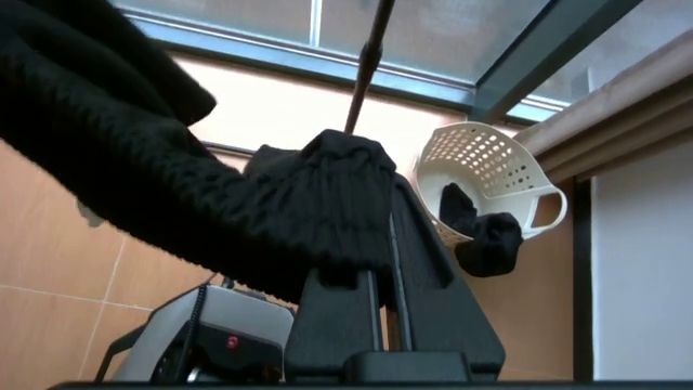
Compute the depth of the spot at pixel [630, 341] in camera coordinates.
Roughly 3.6 feet.
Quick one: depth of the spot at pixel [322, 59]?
Roughly 4.4 feet.
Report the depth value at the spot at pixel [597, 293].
Roughly 4.1 feet.
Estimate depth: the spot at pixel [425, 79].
Roughly 4.5 feet.
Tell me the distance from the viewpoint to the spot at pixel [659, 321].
Roughly 3.3 feet.
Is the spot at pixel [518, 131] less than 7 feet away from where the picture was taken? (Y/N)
Y.
